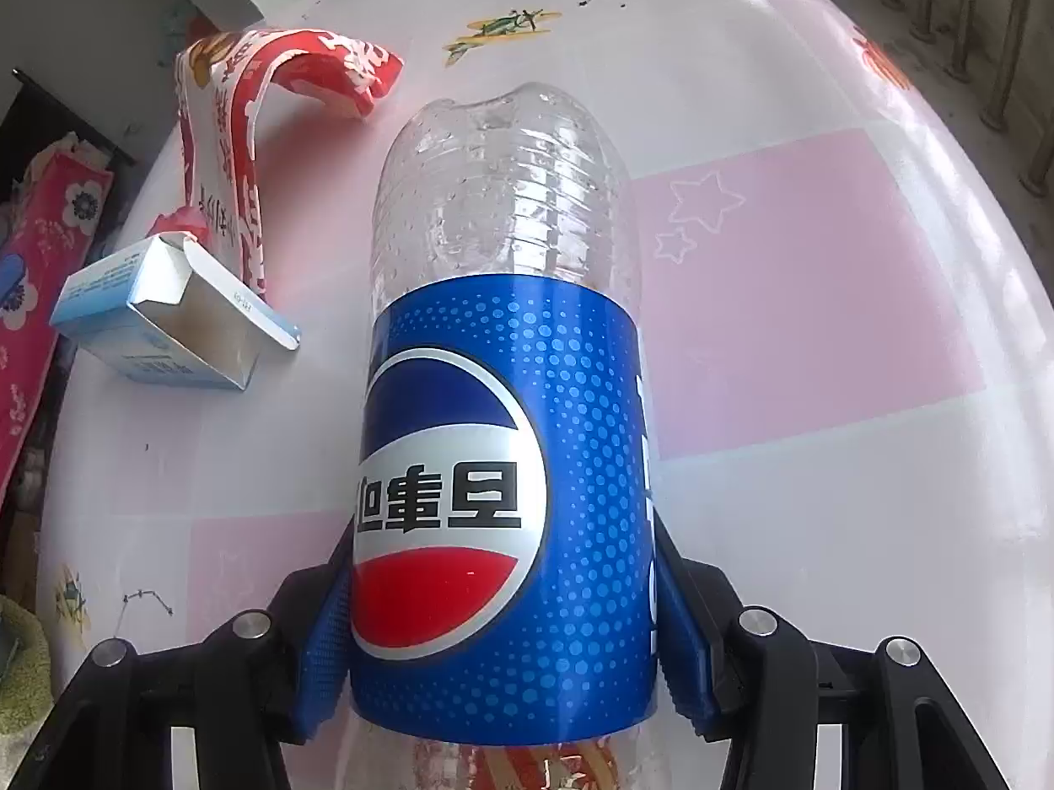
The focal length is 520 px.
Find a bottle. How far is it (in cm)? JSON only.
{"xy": [496, 450], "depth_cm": 8.3}
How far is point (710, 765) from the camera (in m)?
0.090
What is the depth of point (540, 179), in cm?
10.7
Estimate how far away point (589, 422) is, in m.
0.088
